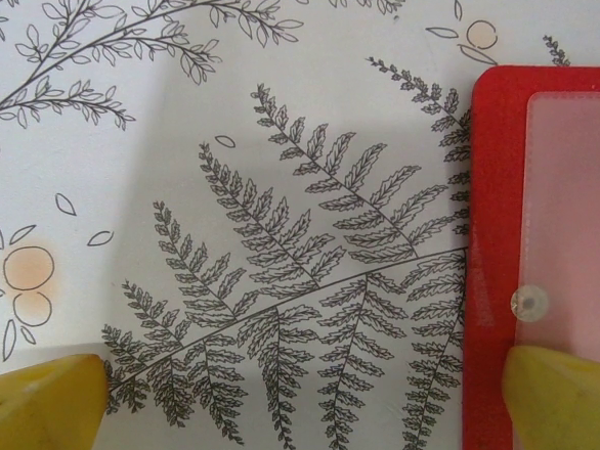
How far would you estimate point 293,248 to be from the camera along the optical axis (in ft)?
0.318

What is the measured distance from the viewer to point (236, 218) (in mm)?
97

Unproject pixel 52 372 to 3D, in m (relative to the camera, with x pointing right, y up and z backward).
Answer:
(-0.050, -0.030, -0.079)

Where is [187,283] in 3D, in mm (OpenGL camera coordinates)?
(-27, -14, -97)

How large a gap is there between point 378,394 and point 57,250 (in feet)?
0.283

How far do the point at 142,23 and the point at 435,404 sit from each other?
0.118m

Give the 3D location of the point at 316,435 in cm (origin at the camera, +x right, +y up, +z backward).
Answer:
(0.4, -5.1, -9.6)

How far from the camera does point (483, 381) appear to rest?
93mm

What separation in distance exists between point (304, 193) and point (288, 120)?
1.9cm

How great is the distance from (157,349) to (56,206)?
4.3 centimetres

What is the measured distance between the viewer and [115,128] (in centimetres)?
9.8

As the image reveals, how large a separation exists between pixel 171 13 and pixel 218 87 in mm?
22

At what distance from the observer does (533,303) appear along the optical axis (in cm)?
9.3

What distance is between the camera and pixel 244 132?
0.320ft

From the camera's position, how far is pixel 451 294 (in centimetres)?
9.7

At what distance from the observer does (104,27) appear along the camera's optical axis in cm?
9.8

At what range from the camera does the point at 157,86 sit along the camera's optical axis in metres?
0.098
